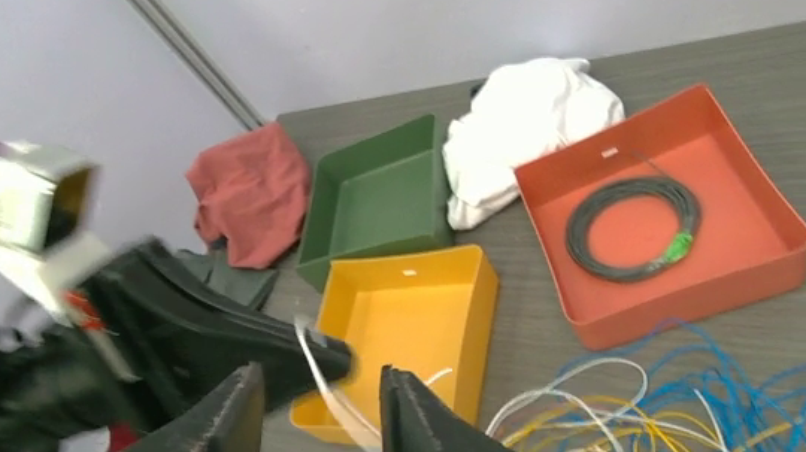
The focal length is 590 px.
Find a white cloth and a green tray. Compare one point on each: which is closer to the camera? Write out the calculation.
White cloth: at (536, 106), depth ≈ 62.5 cm
Green tray: at (381, 188), depth ≈ 79.3 cm
Comparison: 62.5 < 79.3
Answer: white cloth
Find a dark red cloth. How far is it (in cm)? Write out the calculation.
Location: (248, 181)
Edges: (228, 140), (277, 257)
Size in pixels = sqrt((277 - 228)^2 + (257 - 140)^2) = 127 px
Physical size ≈ 18.6 cm
Depth = focal length * physical size / size in pixels = 590 * 18.6 / 127 = 86.4 cm
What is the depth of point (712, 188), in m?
0.541
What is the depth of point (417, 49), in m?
0.800
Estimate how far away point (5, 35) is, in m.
0.759
